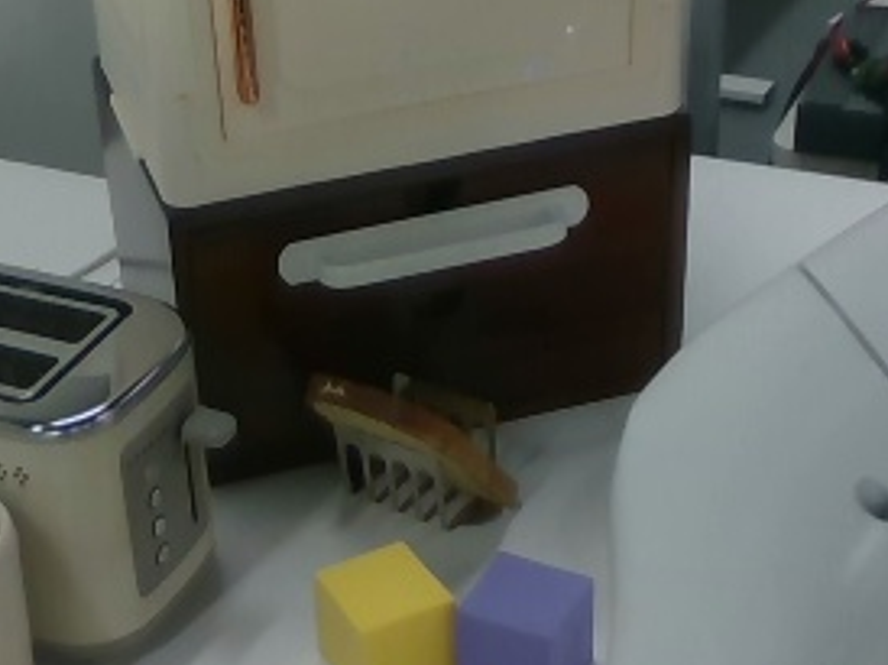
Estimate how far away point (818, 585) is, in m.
0.48
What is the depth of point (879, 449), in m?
0.49
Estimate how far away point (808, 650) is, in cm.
47.7
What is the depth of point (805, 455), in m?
0.49
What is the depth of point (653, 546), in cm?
50.7
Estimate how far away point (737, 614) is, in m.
0.48
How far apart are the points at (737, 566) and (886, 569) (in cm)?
3.6
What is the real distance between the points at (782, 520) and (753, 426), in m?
0.03
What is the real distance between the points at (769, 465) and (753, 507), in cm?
1.2
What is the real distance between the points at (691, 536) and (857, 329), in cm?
6.7
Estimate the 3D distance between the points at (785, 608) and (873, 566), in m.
0.03
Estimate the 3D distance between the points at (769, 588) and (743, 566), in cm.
0.9
